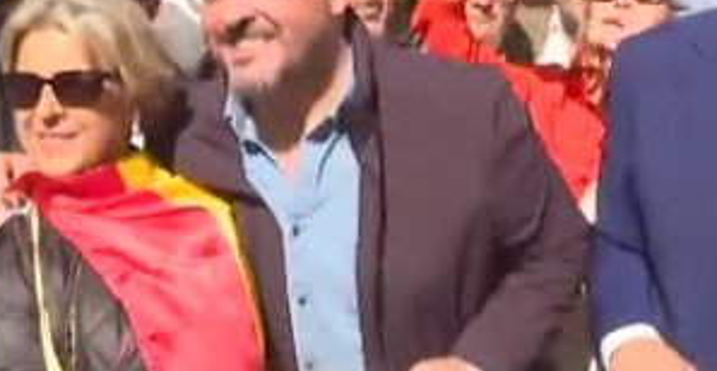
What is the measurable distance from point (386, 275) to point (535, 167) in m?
0.34

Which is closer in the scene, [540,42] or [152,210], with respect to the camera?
[152,210]

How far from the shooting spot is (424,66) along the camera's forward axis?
385 cm

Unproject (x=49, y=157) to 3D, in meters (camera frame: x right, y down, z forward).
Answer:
(-0.47, -0.04, 3.50)

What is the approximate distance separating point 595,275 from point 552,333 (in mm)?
123

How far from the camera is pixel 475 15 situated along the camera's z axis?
6.41 meters

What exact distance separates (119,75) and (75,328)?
1.36 feet

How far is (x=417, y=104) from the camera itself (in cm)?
379

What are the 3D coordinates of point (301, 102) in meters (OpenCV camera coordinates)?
(-0.09, -0.14, 3.79)

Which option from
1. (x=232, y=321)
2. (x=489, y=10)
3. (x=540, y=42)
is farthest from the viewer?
(x=540, y=42)

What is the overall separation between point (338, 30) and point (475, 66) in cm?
27

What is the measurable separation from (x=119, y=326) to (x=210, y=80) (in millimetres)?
750

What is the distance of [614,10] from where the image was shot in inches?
191

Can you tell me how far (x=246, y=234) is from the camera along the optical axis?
365 centimetres

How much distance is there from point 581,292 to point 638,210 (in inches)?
11.8

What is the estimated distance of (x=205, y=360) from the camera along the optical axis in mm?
3381

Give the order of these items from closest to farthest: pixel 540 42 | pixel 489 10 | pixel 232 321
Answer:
pixel 232 321
pixel 489 10
pixel 540 42

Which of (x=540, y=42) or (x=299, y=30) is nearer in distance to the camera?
(x=299, y=30)

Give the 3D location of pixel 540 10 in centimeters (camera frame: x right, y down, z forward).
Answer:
(65, -62, 807)

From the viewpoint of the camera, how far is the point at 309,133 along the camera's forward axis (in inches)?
149

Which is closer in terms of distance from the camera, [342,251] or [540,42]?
[342,251]

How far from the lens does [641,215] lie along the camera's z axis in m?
3.69

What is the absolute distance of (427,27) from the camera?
605cm
